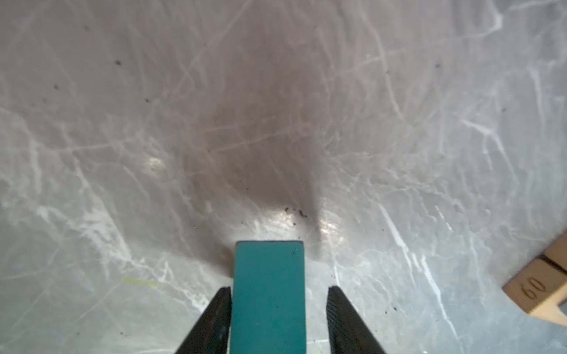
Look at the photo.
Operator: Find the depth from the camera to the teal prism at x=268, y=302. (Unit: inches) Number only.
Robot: 3.4
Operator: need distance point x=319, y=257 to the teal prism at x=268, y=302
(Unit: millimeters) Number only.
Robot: 31
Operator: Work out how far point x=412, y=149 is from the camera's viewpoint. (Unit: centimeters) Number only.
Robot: 8.6
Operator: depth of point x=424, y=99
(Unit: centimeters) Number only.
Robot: 7.8
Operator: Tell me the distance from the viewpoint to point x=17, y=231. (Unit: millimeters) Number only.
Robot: 84
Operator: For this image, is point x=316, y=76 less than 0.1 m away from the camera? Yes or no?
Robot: Yes.
